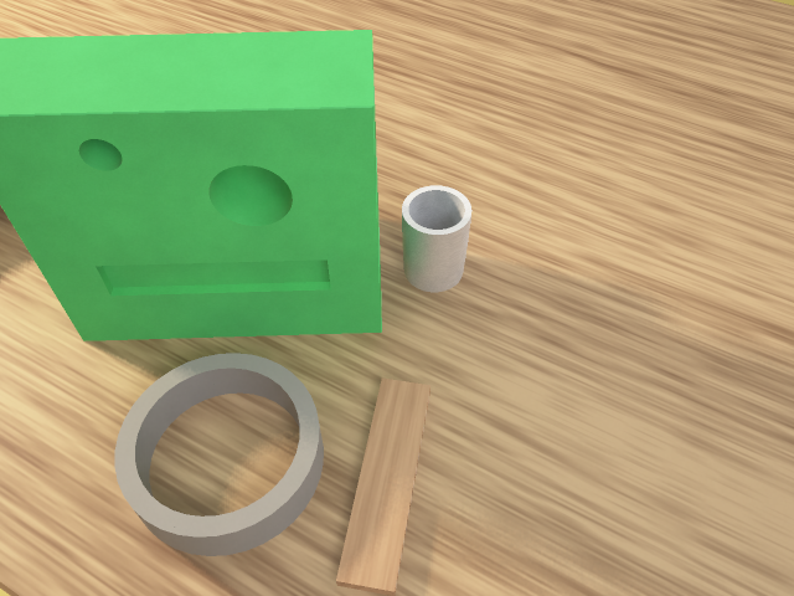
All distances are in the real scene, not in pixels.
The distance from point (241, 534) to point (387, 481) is 7.1 centimetres.
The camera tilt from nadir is 39°.
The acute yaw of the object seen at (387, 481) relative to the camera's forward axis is 11°.
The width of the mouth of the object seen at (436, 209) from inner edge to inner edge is 3.1 centimetres.
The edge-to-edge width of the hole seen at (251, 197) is 3.6 centimetres.
